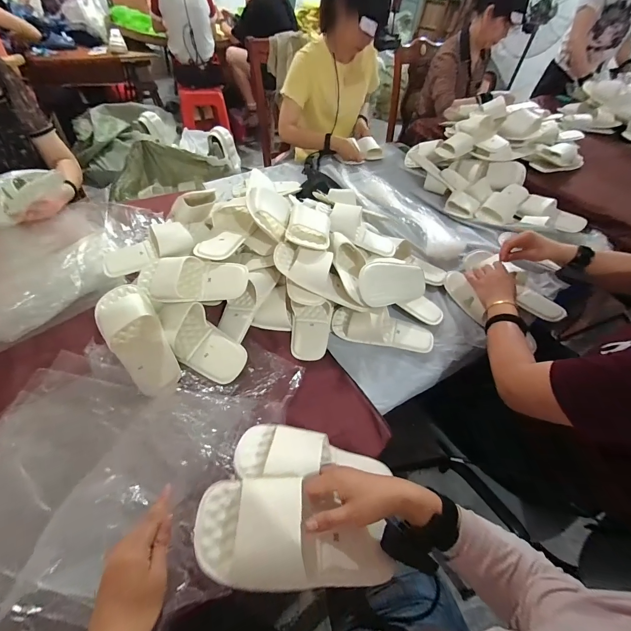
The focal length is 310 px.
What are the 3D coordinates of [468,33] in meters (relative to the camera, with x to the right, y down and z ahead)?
(0.627, -1.156, 1.242)

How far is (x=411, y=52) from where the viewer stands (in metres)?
1.44

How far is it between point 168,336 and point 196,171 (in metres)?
0.93

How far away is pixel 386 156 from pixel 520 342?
965 mm

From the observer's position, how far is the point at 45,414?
20.66 inches

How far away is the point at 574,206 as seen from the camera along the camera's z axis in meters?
0.93

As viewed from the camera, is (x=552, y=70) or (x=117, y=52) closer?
(x=552, y=70)

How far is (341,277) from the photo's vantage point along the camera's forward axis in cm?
64.9

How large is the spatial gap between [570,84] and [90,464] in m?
2.35

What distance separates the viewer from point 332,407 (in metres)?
0.58

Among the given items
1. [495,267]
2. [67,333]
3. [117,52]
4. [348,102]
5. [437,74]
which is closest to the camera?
[67,333]

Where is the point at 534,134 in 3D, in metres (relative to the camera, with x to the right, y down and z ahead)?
(0.724, -0.599, 1.003)

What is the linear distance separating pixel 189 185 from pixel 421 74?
1377 mm

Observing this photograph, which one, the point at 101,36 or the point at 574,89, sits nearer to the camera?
the point at 574,89

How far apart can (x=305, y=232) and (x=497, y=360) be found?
1.523ft

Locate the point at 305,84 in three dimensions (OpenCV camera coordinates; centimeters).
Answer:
(-3.6, -81.2, 106.9)

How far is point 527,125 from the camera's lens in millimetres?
991

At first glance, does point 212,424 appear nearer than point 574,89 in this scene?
Yes

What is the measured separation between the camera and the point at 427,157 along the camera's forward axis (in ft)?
3.68

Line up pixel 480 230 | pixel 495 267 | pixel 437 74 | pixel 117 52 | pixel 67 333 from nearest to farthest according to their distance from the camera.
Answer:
pixel 67 333
pixel 495 267
pixel 480 230
pixel 437 74
pixel 117 52

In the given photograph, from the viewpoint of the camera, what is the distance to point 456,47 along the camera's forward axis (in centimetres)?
126.4

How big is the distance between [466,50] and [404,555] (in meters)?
1.74

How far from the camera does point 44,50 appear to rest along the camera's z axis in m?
1.75
